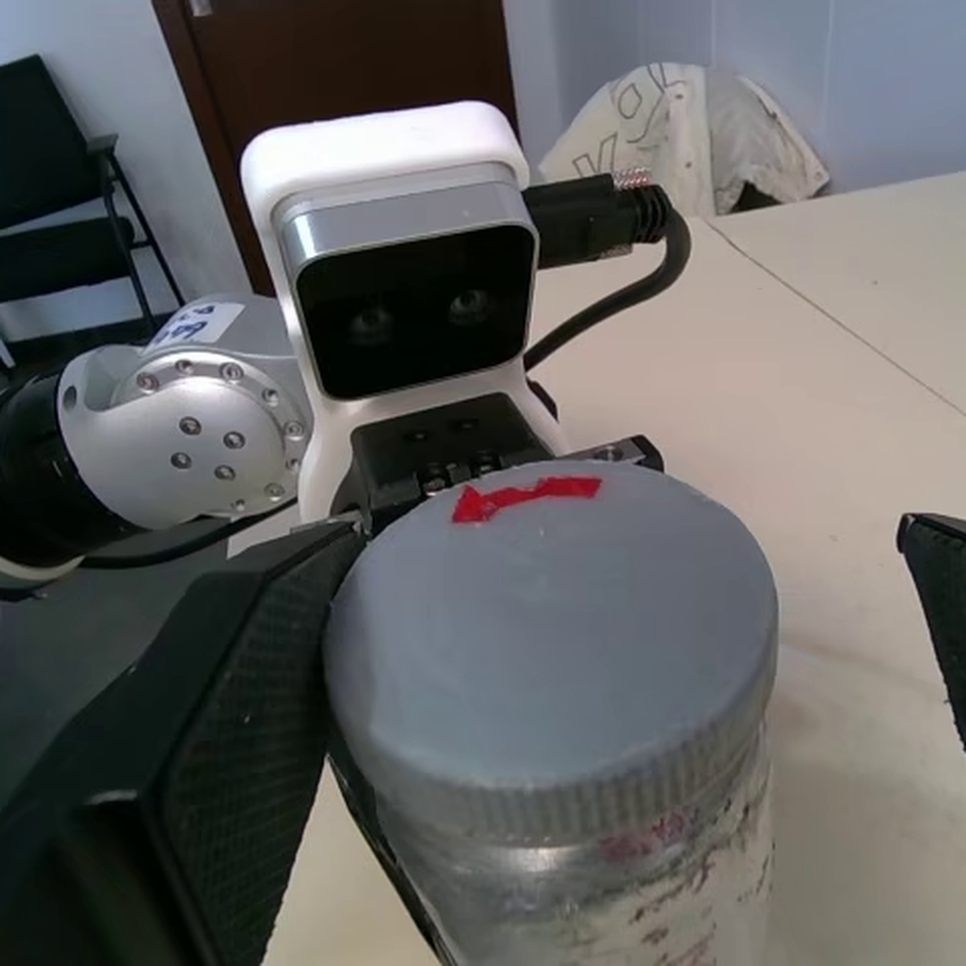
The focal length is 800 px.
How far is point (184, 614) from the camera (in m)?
0.069
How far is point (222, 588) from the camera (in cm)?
7.3
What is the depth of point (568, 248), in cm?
16.7
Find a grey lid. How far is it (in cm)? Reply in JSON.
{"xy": [550, 669], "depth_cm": 7.7}
